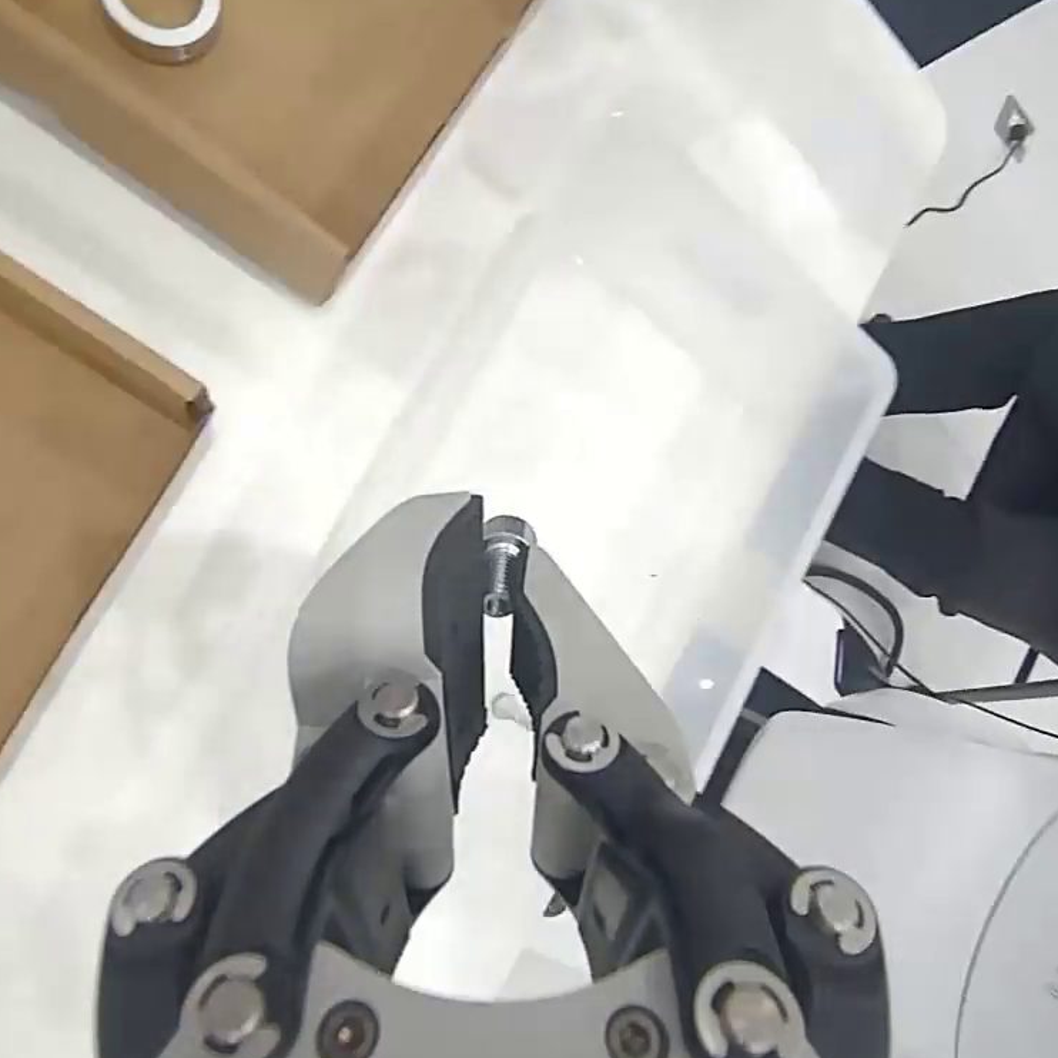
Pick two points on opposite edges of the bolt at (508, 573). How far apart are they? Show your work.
True span: about 1.9 cm
Edge pixels: (508, 614), (510, 517)
Span in the image = sqrt((510 - 508)^2 + (614 - 517)^2) = 97 px
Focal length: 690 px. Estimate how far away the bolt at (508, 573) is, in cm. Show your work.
Distance from the camera = focal length * true span / span in the image = 690 * 1.9 / 97 = 13.5 cm
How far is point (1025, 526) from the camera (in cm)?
92.3
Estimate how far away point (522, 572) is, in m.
0.124
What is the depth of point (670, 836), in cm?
7.7
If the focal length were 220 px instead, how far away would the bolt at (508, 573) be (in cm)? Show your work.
Distance from the camera = focal length * true span / span in the image = 220 * 1.9 / 97 = 4.3 cm
